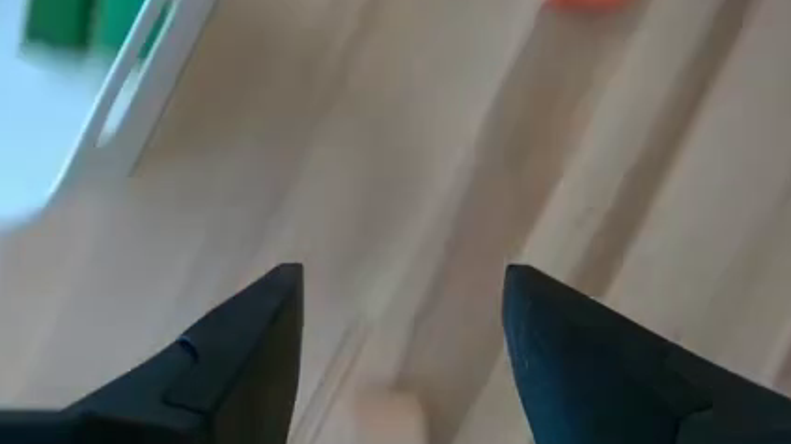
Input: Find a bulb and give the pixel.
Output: Not in the image
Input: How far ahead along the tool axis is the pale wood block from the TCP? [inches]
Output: 4.9
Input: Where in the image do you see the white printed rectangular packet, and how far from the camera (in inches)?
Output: Not visible
